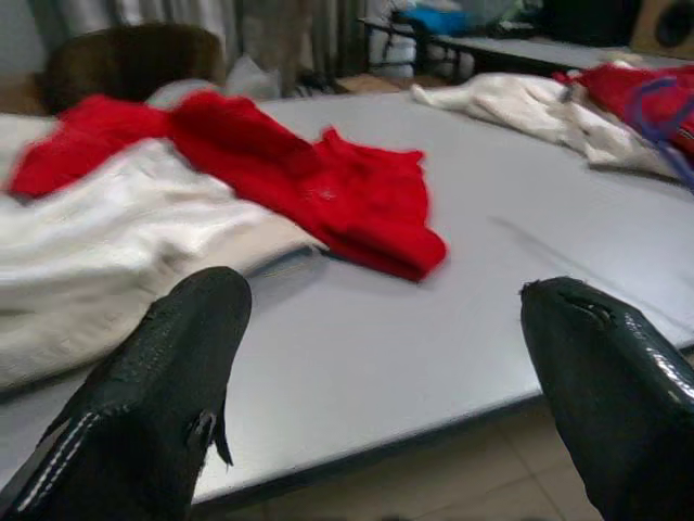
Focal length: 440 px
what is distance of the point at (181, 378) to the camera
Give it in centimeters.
6.7 centimeters from the camera.
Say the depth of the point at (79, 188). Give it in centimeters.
Approximately 31.9 centimeters.
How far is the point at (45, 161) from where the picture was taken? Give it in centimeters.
35.2 centimeters or so.
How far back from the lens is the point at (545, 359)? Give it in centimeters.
Depth: 8.8 centimeters.
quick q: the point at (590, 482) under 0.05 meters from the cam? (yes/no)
No
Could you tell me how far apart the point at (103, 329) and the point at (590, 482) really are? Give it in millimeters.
About 228 millimeters apart.
